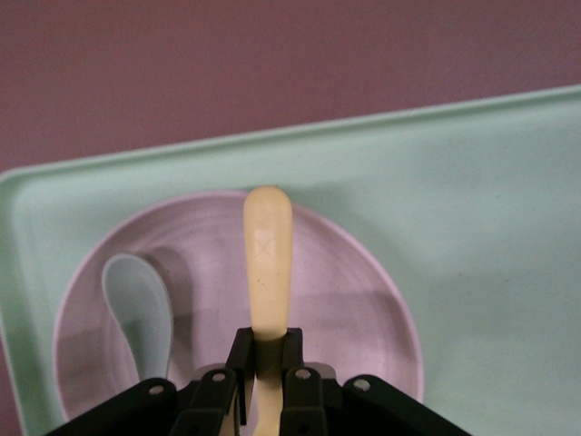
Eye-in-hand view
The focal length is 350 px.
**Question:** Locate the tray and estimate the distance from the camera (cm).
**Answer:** (490,228), 18.8cm

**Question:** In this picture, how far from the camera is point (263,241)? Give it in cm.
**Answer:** 13.5

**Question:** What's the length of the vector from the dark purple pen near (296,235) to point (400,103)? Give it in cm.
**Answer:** Not in this picture.

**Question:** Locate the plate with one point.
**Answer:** (349,291)

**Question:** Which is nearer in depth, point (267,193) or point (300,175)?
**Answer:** point (267,193)

